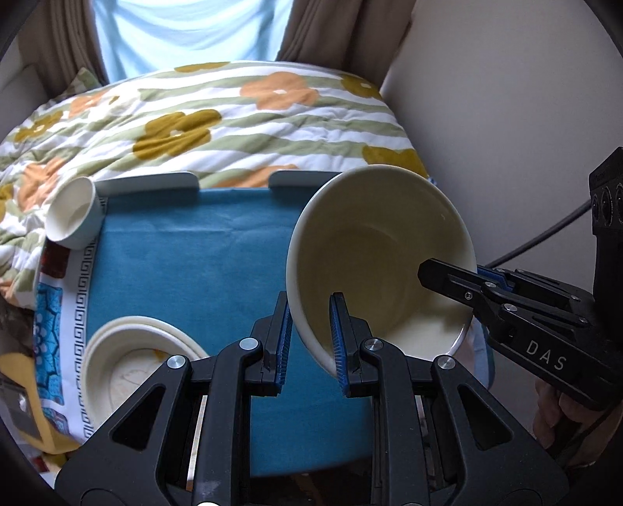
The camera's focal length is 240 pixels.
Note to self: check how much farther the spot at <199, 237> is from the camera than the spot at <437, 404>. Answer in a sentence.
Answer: The front-to-back separation from the spot at <437, 404> back to the spot at <199, 237> is 0.239 metres.
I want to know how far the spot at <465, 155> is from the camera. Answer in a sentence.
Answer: From the viewpoint of this photo, the spot at <465, 155> is 0.668 metres away.
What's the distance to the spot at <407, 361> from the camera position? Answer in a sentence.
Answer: As far as I can tell, the spot at <407, 361> is 0.067 metres from the camera.
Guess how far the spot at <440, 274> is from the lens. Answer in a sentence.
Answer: Relative to the camera, the spot at <440, 274> sits at a depth of 0.123 metres.
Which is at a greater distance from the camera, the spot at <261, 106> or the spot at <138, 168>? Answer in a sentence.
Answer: Between the spot at <261, 106> and the spot at <138, 168>, the one lying at greater depth is the spot at <261, 106>.
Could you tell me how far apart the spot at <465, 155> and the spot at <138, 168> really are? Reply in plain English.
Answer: Straight-line distance, the spot at <465, 155> to the spot at <138, 168>: 1.027 metres.
